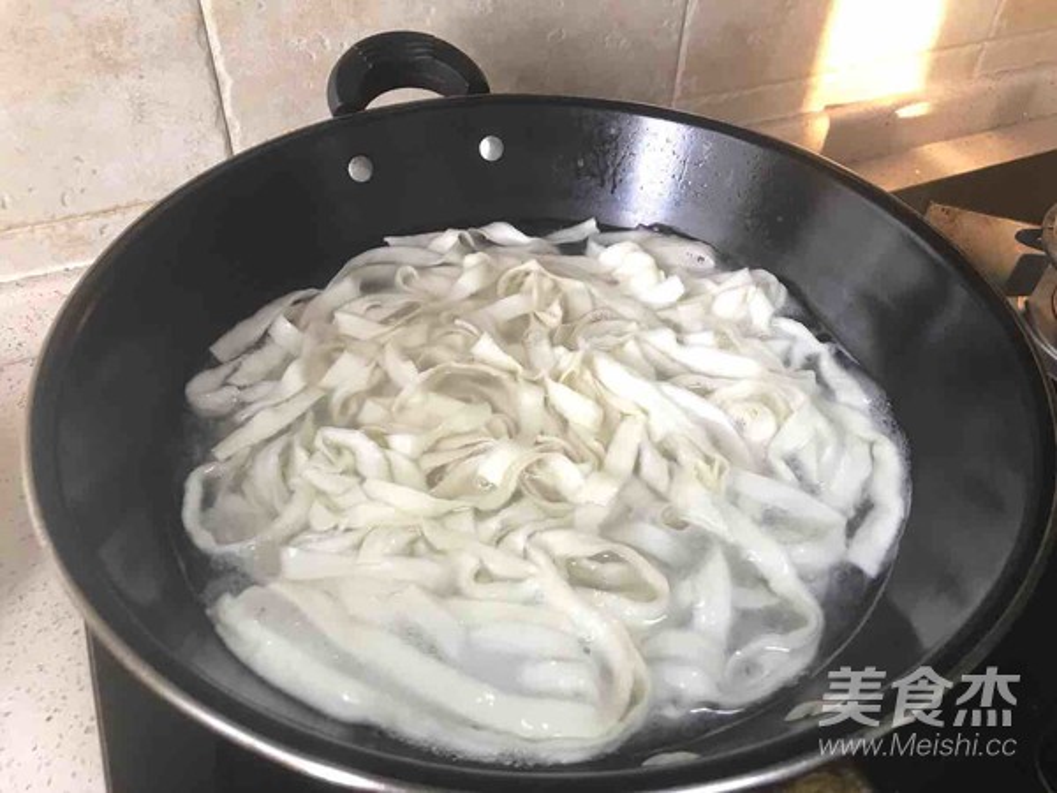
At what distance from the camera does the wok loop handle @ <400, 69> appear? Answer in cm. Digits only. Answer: 61.9
